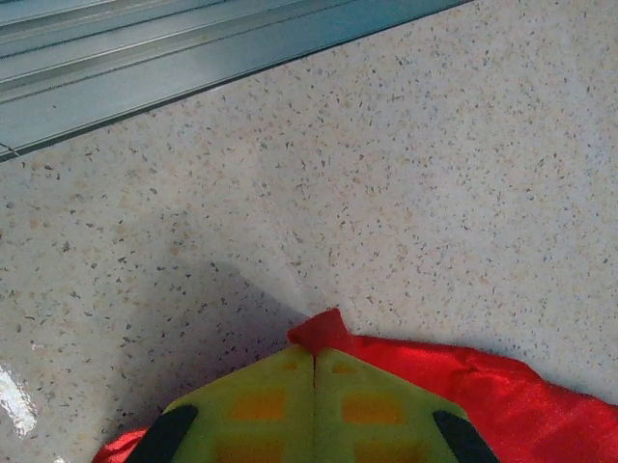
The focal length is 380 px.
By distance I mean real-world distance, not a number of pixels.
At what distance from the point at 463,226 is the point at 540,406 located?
137 millimetres

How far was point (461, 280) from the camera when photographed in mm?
242

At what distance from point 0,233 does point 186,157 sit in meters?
0.082

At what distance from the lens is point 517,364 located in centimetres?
25.5

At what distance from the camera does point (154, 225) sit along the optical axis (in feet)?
0.574

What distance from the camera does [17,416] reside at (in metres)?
0.155

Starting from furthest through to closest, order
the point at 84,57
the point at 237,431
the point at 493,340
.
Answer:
the point at 493,340
the point at 84,57
the point at 237,431

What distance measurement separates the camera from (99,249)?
0.546 ft

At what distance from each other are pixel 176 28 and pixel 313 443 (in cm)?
20.0

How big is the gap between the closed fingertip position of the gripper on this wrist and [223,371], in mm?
109

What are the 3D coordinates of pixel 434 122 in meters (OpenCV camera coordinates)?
(0.079, -0.068, 0.235)

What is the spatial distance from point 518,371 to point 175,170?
0.252 metres

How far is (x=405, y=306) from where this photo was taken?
22.6 cm

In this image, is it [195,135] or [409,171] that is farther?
[409,171]

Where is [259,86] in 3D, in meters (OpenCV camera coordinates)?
(-0.026, -0.075, 0.194)

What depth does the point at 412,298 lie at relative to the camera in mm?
229

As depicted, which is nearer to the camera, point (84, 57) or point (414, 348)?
point (84, 57)

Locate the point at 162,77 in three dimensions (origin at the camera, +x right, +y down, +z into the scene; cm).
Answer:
(-7.2, -7.5, 18.3)

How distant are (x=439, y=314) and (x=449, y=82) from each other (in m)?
0.149

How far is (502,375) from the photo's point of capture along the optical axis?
24.8 cm

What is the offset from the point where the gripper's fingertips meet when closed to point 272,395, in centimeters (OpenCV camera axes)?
(-0.8, -0.3, -2.2)

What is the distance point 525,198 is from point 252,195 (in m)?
0.197

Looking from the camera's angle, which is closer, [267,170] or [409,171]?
[267,170]

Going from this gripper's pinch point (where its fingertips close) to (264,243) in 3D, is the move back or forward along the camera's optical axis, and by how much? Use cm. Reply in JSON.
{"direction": "forward", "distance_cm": 10.1}

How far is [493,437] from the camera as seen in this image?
247mm

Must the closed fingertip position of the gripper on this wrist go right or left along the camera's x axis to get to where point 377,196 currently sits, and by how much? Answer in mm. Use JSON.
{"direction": "right", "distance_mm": 38}

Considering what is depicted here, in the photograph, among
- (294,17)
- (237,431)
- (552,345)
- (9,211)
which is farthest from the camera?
(552,345)
